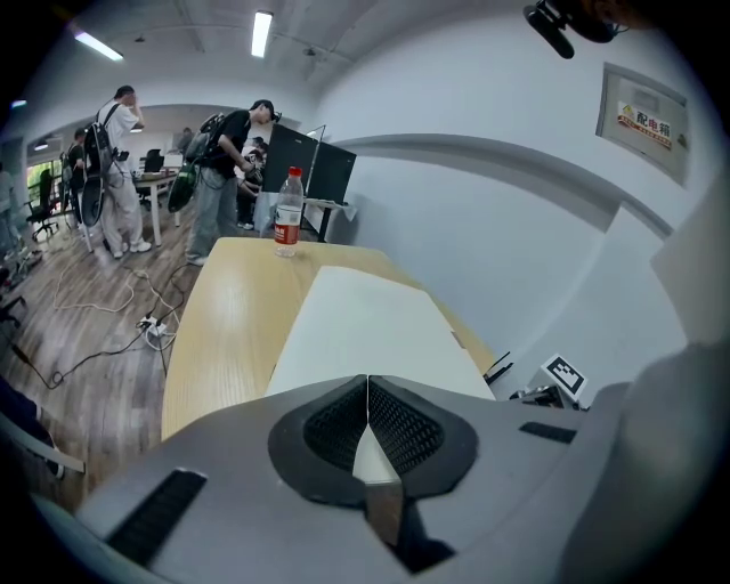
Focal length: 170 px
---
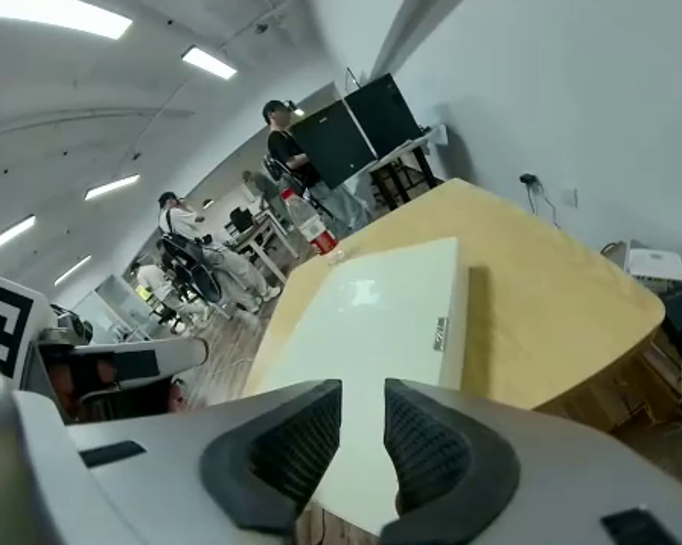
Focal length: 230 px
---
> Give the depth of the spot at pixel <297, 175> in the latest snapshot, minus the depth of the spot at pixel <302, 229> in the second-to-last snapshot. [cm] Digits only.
-99.0
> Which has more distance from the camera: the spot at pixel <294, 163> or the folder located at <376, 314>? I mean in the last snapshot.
spot at pixel <294, 163>
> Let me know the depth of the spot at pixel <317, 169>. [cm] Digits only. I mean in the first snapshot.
120.0
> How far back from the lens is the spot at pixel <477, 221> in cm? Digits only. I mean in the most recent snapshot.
37.3
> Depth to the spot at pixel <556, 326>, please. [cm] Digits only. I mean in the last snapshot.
16.9
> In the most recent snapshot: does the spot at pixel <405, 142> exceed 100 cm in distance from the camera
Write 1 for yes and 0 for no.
1
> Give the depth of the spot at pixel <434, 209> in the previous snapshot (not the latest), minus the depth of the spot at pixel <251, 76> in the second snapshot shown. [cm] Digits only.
-222.2
